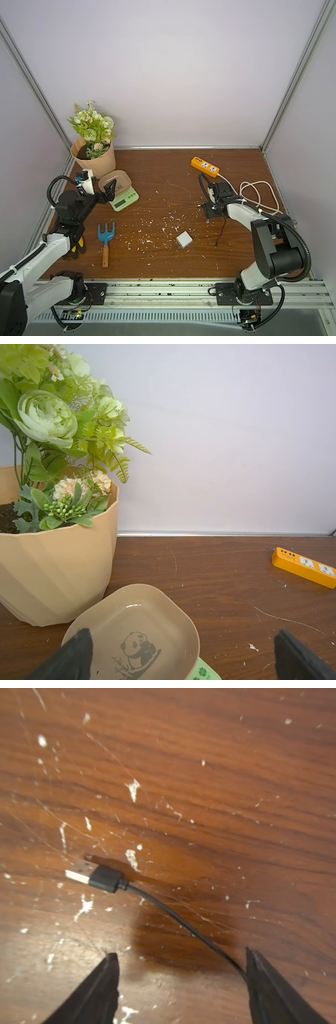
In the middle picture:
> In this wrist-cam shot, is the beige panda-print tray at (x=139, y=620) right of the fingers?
No
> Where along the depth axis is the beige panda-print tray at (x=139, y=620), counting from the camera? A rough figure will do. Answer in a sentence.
Its depth is about 11 inches.
